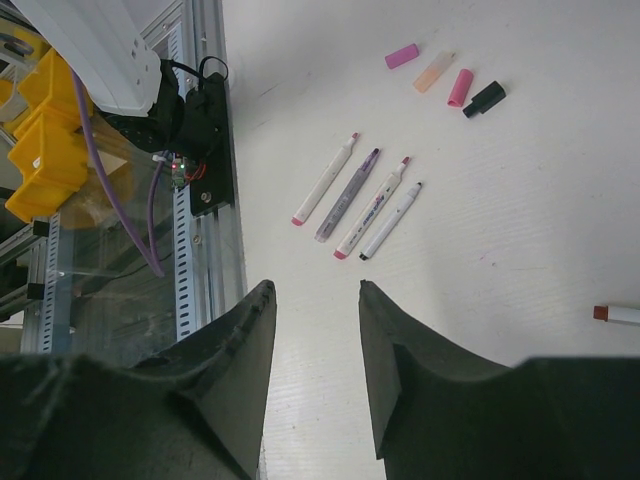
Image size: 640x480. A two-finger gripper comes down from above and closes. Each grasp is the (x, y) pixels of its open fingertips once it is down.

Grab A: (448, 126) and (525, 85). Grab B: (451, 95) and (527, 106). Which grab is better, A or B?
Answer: A

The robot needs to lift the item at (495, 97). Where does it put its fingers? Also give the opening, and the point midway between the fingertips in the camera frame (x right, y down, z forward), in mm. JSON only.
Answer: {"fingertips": [[451, 129], [517, 75]], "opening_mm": 64, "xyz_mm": [135, -116, 323]}

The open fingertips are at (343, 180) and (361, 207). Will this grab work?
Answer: Yes

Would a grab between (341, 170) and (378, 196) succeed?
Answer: No

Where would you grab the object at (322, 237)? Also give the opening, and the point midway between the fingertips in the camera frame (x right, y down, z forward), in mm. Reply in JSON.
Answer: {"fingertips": [[339, 191], [360, 205]], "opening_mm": 31, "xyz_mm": [27, -43, 379]}

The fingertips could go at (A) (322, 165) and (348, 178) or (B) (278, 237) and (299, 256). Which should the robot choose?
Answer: A

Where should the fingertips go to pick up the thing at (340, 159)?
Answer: [[317, 174], [337, 188]]

